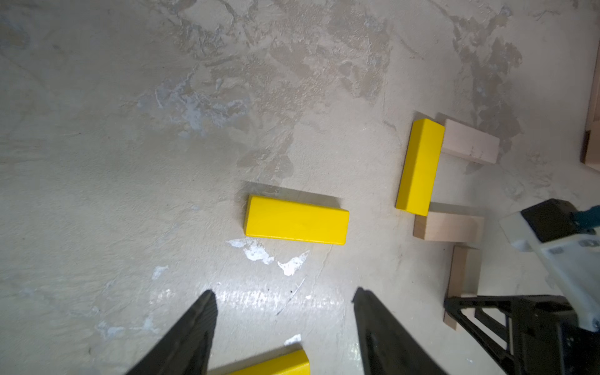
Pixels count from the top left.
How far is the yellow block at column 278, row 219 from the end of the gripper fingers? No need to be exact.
8 centimetres
